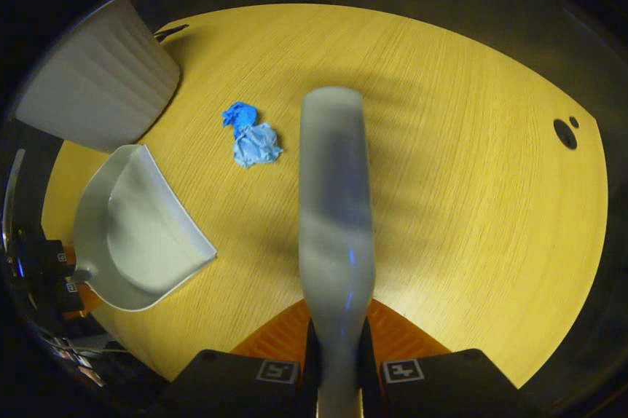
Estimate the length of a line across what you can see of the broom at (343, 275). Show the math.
True size: about 3.6 cm
Edge pixels: (300, 278), (374, 274)
Size in pixels = sqrt((374 - 300)^2 + (278 - 274)^2) = 74 px
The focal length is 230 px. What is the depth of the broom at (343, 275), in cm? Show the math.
Distance from the camera = focal length * true size / size in pixels = 230 * 3.6 / 74 = 11.2 cm
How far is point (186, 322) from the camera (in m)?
0.20
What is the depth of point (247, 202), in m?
0.20
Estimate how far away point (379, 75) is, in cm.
21.0
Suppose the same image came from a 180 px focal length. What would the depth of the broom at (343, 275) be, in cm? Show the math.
Distance from the camera = focal length * true size / size in pixels = 180 * 3.6 / 74 = 8.8 cm
